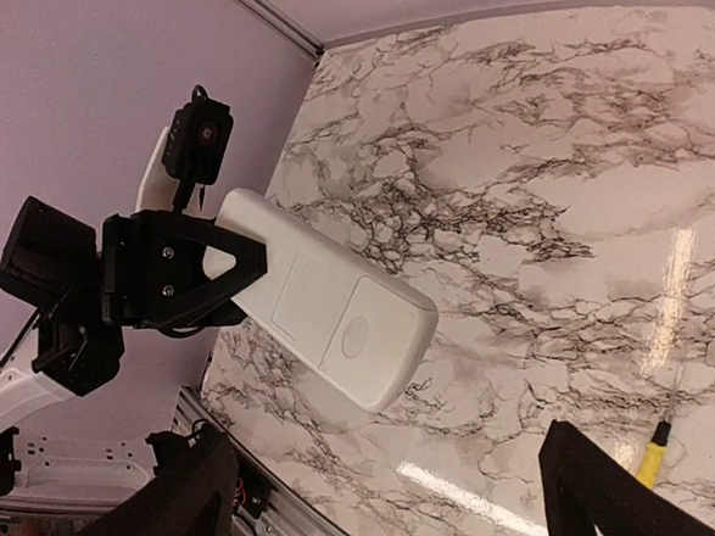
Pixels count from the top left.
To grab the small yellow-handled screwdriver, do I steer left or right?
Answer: right
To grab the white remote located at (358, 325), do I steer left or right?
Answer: left
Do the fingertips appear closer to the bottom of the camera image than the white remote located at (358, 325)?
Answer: yes
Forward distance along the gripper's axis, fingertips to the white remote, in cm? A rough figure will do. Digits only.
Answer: 7
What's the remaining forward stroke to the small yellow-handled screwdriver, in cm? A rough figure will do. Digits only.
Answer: 9
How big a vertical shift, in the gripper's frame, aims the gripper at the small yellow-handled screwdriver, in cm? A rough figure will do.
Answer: down: 18
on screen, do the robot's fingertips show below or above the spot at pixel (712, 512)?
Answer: above
